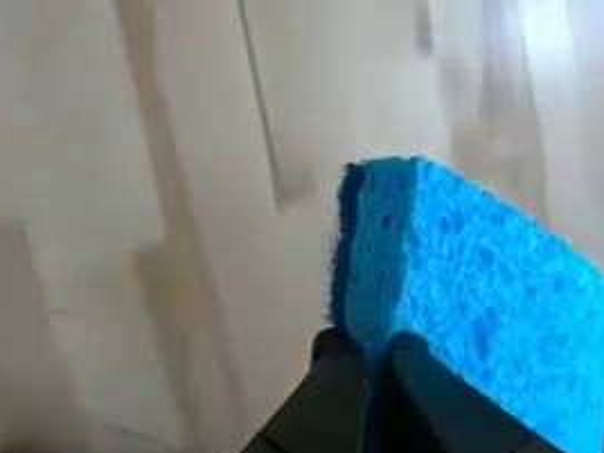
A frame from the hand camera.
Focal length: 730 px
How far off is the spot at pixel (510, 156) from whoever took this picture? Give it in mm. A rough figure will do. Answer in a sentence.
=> The distance from the camera to the spot at pixel (510, 156) is 339 mm.
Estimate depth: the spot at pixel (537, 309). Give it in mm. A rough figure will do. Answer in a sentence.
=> The estimated depth of the spot at pixel (537, 309) from the camera is 135 mm.
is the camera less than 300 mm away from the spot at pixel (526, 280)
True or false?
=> true
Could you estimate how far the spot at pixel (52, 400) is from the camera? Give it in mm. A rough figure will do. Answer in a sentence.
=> From the lens, the spot at pixel (52, 400) is about 240 mm away.
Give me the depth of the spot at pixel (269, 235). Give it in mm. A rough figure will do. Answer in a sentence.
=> The scene depth at the spot at pixel (269, 235) is 278 mm.
